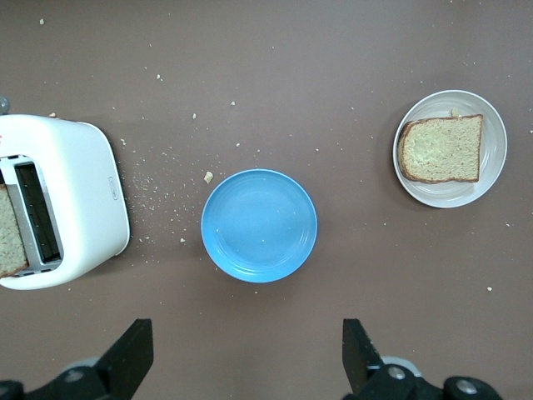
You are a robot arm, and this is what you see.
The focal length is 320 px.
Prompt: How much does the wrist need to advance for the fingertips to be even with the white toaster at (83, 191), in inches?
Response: 10.6

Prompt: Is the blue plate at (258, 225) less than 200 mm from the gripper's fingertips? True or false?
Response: false

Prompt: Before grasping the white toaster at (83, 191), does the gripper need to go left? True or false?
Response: true

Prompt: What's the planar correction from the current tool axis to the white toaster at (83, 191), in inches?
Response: left by 9.4, up by 2.2

